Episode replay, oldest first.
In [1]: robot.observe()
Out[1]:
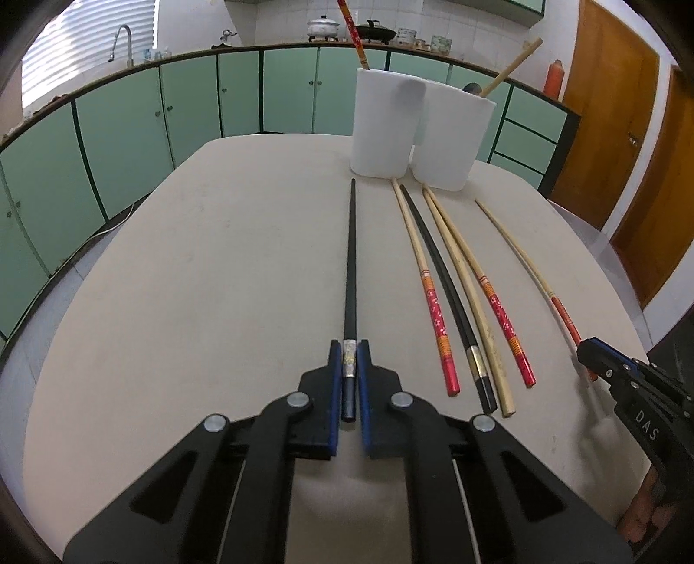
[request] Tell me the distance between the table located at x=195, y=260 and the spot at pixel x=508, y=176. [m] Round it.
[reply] 0.46
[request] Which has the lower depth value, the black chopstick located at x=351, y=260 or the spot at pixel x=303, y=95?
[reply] black chopstick located at x=351, y=260
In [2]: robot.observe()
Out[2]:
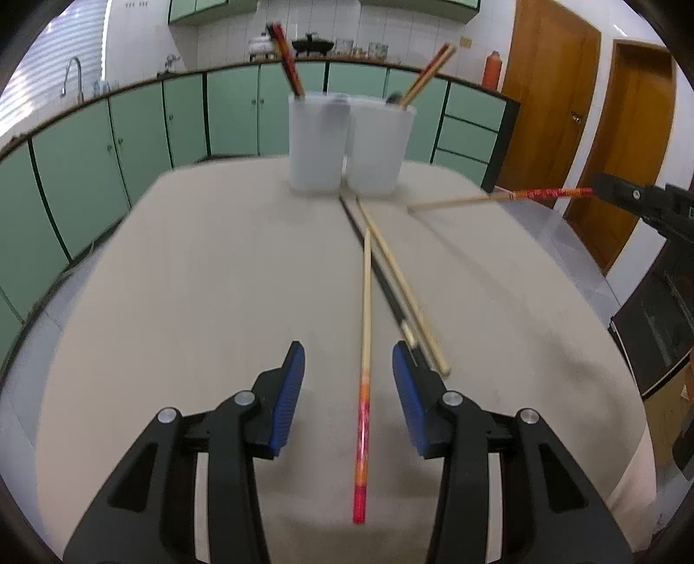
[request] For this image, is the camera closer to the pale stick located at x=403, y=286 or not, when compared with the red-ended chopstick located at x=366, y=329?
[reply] nope
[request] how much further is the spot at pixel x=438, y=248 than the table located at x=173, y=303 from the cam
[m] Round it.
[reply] 0.08
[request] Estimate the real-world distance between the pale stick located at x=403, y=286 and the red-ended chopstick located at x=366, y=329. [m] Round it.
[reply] 0.05
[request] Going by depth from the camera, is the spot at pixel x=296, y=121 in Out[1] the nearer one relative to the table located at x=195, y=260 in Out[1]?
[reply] nope
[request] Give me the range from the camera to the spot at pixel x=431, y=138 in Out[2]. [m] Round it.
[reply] 1.41
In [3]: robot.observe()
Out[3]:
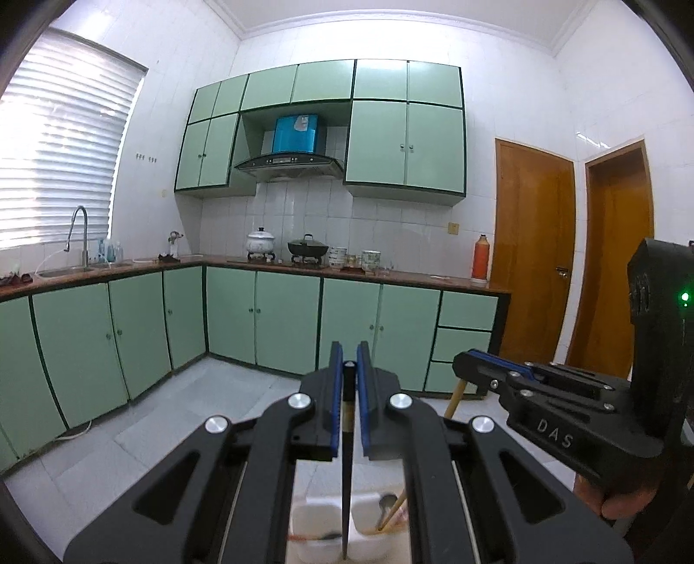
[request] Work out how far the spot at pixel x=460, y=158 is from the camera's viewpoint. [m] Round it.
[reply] 1.46
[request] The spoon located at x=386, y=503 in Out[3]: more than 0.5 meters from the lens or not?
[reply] nope
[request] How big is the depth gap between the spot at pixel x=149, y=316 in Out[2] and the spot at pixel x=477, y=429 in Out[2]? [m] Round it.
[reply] 0.10
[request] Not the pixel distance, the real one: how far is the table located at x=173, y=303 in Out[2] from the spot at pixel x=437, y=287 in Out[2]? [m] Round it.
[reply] 0.22
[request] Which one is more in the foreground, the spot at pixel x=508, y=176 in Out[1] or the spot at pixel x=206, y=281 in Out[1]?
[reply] spot at pixel x=206, y=281 in Out[1]
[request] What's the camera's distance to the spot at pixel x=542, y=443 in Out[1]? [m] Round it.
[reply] 0.10
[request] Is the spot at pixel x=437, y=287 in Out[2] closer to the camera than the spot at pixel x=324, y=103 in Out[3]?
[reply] yep
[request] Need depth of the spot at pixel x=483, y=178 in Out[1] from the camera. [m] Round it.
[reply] 0.34
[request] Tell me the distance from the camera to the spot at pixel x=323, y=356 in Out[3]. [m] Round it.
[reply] 1.71
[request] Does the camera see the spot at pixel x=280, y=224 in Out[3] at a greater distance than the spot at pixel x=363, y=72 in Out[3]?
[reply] yep
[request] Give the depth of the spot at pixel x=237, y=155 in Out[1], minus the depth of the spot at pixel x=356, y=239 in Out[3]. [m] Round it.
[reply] -1.81
